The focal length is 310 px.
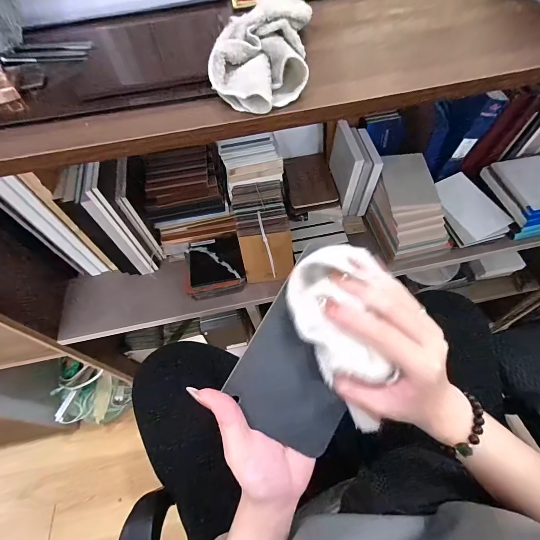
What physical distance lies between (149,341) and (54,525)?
60.9cm

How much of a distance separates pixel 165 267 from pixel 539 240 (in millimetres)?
758

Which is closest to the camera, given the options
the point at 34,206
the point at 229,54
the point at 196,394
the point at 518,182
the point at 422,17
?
the point at 196,394

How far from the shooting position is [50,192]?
491 millimetres

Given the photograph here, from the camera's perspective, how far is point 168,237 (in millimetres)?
646

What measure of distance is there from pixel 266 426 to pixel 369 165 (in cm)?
47.5

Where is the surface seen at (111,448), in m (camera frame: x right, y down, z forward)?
(-0.484, 0.548, 0.986)

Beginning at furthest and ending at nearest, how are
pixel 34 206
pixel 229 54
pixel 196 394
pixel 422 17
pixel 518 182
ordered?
pixel 518 182 > pixel 34 206 > pixel 422 17 > pixel 229 54 > pixel 196 394

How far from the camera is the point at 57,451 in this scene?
985 millimetres

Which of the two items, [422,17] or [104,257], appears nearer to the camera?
[422,17]

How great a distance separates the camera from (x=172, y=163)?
0.586 meters

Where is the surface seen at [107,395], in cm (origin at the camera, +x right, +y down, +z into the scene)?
(-45.8, 35.5, 91.1)

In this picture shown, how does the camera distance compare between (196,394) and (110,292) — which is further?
(110,292)

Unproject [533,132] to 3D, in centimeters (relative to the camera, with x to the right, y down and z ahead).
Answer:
(50.5, -26.4, 57.1)

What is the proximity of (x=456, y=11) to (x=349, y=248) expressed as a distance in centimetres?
35.7

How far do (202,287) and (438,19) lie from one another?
520 millimetres

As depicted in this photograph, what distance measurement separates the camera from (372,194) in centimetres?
61.6

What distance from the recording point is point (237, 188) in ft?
1.921

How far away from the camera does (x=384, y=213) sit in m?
0.588

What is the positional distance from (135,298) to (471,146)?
0.738 meters

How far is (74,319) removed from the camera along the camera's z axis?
60.5 cm

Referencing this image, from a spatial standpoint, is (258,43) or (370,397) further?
(258,43)

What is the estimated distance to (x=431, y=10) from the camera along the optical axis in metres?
0.375
